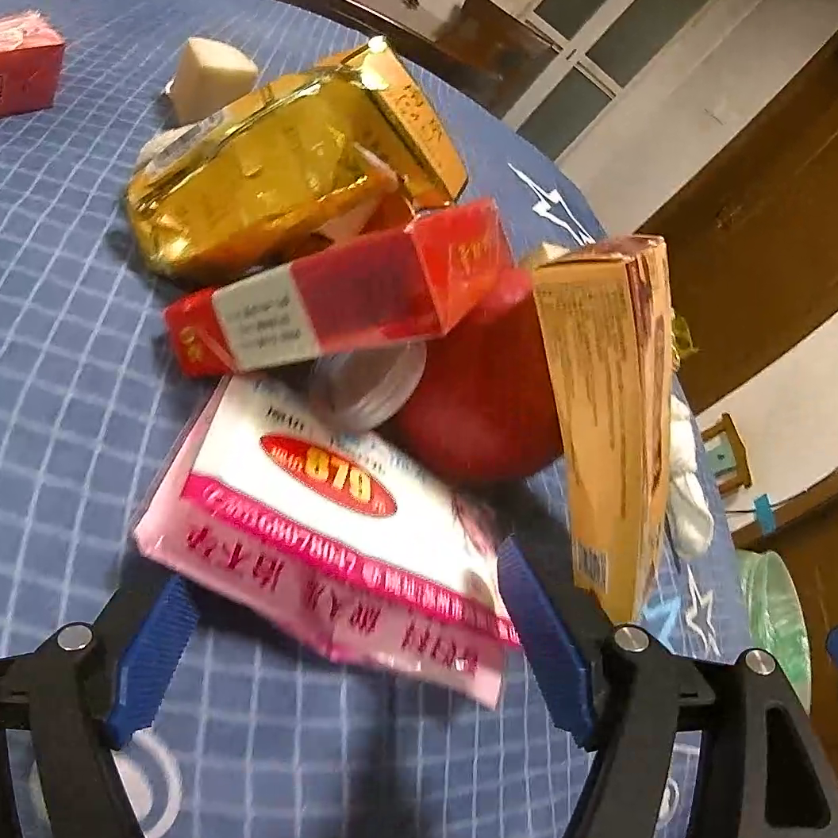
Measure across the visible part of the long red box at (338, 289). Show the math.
True span ≈ 2.2 cm
Edge pixels: (326, 250), (358, 349)
Span in pixels = sqrt((358 - 326)^2 + (349 - 250)^2) = 104 px
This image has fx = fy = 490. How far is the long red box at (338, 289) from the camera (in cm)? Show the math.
Depth = focal length * true span / span in pixels = 490 * 2.2 / 104 = 10.4 cm
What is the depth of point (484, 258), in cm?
11.2
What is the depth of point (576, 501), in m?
0.131
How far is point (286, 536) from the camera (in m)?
0.101
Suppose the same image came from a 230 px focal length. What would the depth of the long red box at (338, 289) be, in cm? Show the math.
Depth = focal length * true span / span in pixels = 230 * 2.2 / 104 = 4.9 cm
